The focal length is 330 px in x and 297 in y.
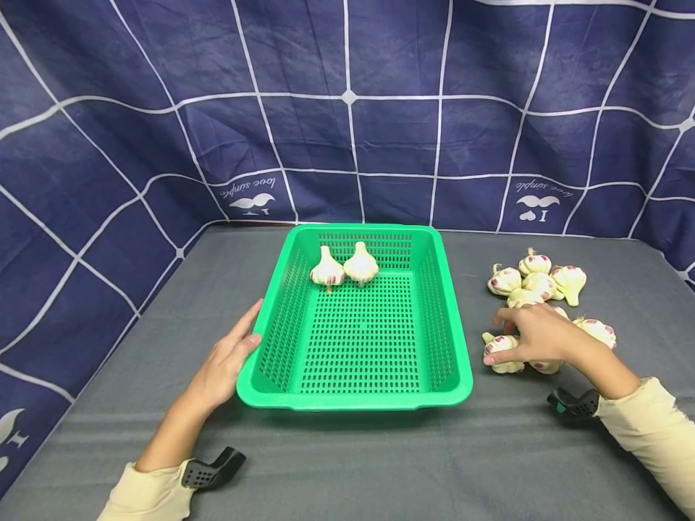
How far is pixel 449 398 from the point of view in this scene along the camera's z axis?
1.175 feet

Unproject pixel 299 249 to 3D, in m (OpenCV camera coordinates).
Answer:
(-0.082, -0.021, 0.592)

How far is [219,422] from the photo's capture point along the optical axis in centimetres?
46.0

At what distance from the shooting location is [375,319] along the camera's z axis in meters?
0.565

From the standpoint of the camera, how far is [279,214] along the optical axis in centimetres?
76.3

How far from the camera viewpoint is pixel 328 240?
2.013 ft

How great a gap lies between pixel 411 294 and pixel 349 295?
0.113m

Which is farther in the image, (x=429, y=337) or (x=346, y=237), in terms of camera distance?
(x=346, y=237)

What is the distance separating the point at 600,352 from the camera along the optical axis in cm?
36.0

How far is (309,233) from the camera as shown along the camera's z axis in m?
0.607

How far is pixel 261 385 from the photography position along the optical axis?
399mm

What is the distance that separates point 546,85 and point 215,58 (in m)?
0.498

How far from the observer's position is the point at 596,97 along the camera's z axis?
50.0cm

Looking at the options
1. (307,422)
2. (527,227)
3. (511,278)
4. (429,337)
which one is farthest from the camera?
(527,227)

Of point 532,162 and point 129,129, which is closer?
point 129,129

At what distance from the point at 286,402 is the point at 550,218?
0.656 meters

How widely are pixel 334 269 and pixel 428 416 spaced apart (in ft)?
0.963

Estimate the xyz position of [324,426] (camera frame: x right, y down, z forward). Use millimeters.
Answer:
(-29, 240, 440)

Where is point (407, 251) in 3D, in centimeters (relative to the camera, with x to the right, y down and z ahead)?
(11.2, -1.9, 61.4)

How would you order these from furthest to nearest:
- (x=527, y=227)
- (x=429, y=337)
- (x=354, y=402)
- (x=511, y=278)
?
(x=527, y=227), (x=511, y=278), (x=429, y=337), (x=354, y=402)

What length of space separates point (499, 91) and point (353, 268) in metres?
0.399

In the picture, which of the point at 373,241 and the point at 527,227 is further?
the point at 527,227

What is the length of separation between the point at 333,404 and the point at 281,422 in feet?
0.428
